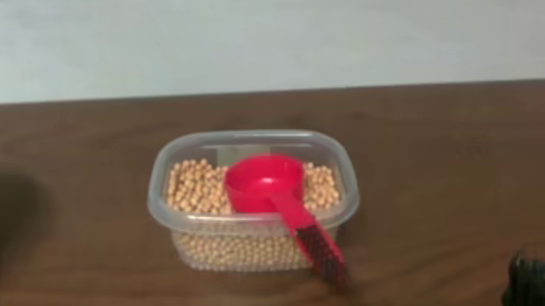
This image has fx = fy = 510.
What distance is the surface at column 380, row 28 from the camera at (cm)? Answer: It's roughly 64.9cm from the lens.
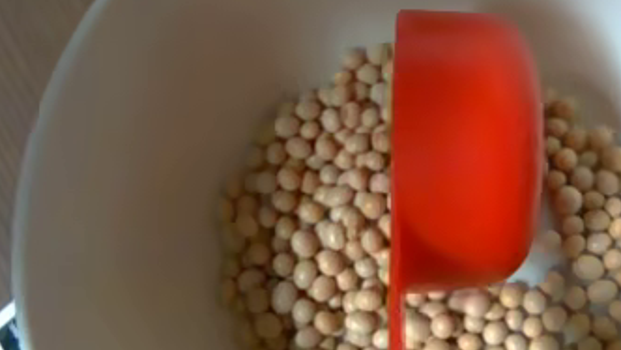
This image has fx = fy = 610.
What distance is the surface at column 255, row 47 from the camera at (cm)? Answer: It's roughly 16.7cm from the lens.
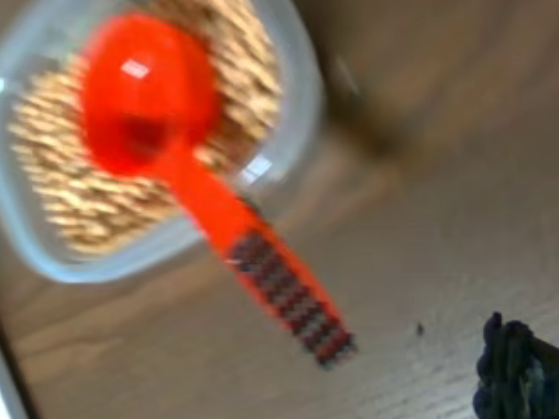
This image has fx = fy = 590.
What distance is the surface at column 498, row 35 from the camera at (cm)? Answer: It's roughly 23.3cm from the lens.
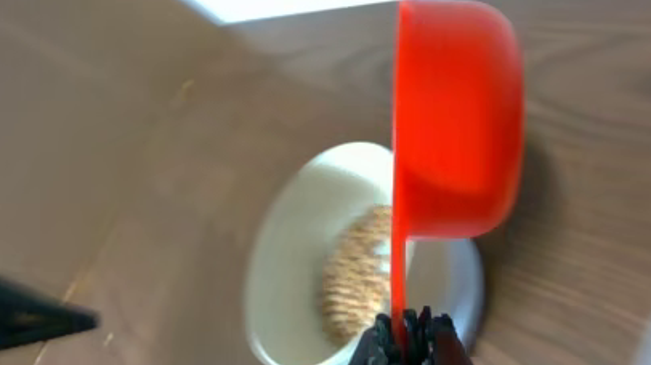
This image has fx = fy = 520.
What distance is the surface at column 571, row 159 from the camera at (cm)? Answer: It's roughly 36.1cm from the lens.
